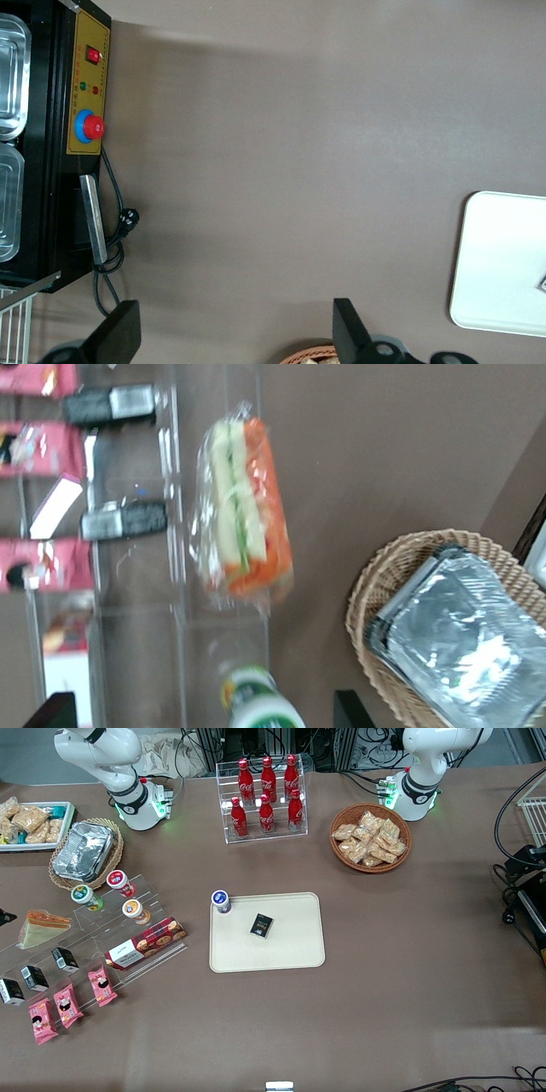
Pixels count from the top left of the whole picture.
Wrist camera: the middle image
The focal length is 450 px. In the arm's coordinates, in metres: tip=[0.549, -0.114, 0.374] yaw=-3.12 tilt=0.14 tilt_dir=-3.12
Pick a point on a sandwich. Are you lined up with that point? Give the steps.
Sandwich: pixel (243, 512)
Where the gripper would land: (185, 548)
Error right in the image ≈ 0.037 m
Error up in the image ≈ 0.054 m
Image right, in the arm's axes = (cos(yaw), sin(yaw)) = (cos(-3.12), sin(-3.12)) = (-1.000, -0.022)
Image up, in the arm's axes = (-sin(yaw), cos(yaw)) = (0.022, -1.000)
Move = error right · image right + error up · image up = 0.037 · (-1.000, -0.022) + 0.054 · (0.022, -1.000) = (-0.036, -0.055) m
New position = tip + move = (0.549, -0.114) + (-0.036, -0.055) = (0.513, -0.169) m
Distance to move = √((-0.036)² + (-0.055)²) = 0.066 m
Lined up (within 0.02 m)? 0.066 ≥ 0.02, so no
